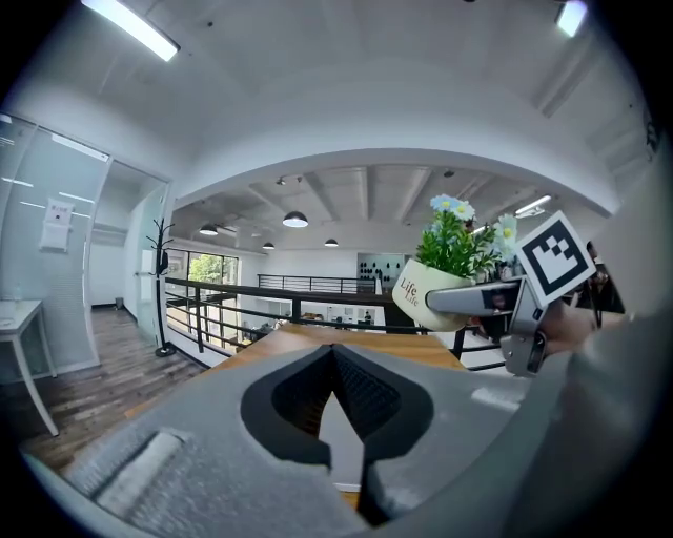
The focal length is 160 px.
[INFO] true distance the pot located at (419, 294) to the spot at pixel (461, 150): 1.60 m
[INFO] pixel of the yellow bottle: no yellow bottle in view
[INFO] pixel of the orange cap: no orange cap visible
